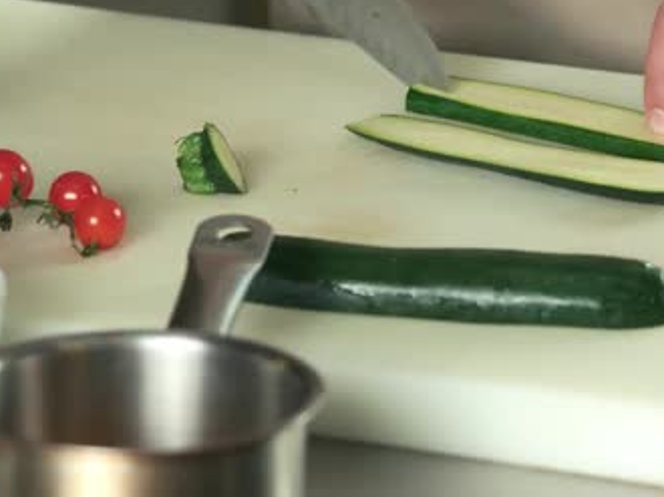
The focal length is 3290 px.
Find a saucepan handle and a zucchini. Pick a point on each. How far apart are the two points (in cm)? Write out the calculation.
Saucepan handle: pixel (220, 272), depth ≈ 129.3 cm
Zucchini: pixel (467, 284), depth ≈ 134.9 cm
Difference in the image plane ≈ 9.8 cm
Depth difference = 134.9 − 129.3 = 5.6 cm
Distance = √(difference in the image plane² + depth difference²) = √(9.8² + 5.6²) = 11.3 cm
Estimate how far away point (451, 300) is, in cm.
134.8
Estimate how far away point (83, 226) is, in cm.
141.4
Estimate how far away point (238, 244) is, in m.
1.316
